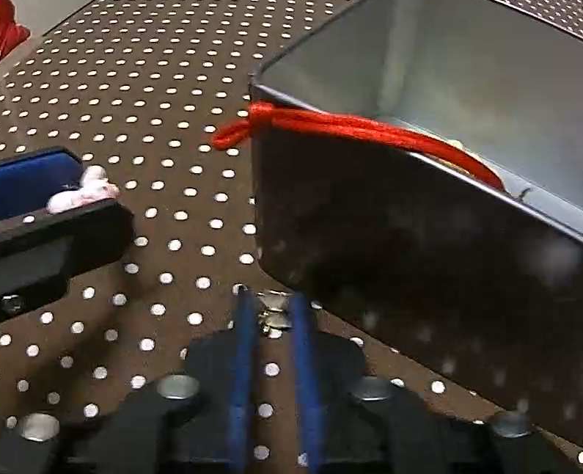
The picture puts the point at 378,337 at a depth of 12.6 centimeters.
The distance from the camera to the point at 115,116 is 18.1 centimeters.
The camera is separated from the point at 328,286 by 12.2 centimeters.
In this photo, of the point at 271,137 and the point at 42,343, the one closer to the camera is the point at 271,137.
